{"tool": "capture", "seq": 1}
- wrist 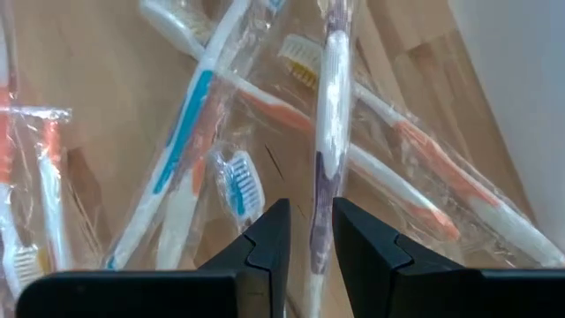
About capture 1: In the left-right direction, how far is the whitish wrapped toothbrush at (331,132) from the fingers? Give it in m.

Right 0.008 m

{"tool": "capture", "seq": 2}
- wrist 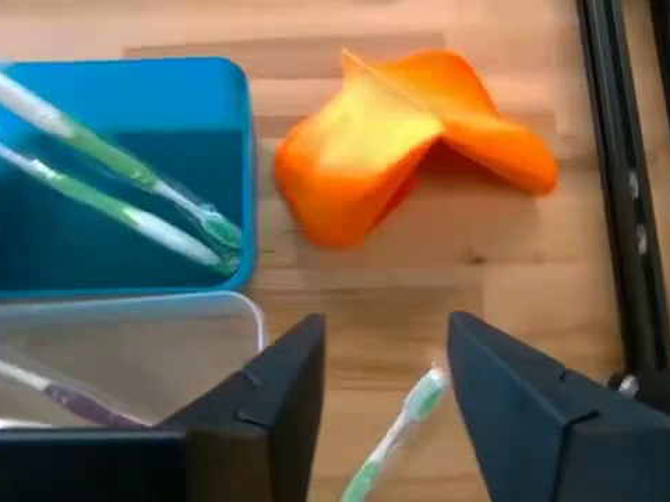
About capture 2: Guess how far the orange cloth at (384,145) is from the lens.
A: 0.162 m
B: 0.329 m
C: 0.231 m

C

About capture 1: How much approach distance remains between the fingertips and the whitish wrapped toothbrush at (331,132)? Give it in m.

0.022 m

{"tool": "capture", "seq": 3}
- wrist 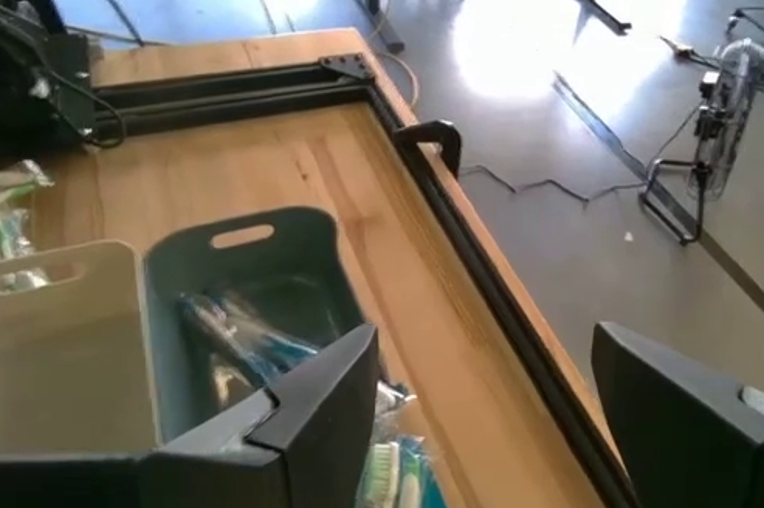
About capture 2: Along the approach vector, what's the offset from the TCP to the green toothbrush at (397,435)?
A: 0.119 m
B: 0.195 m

A

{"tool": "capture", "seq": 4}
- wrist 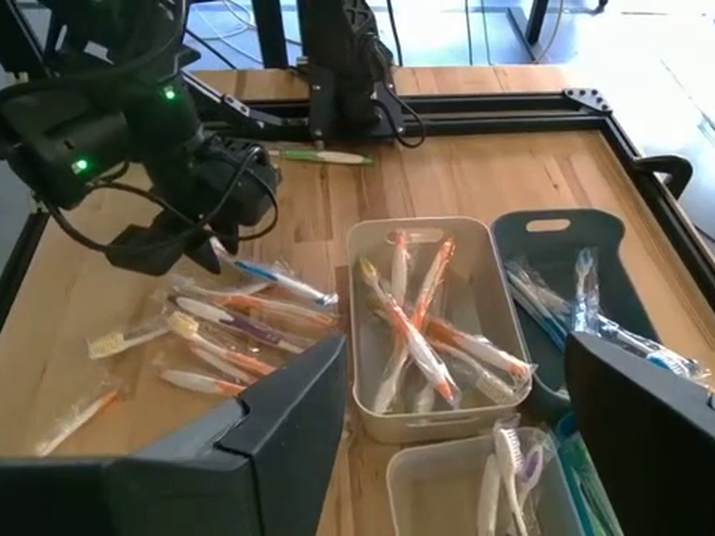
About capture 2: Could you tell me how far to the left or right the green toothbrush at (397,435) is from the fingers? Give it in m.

Right 0.017 m

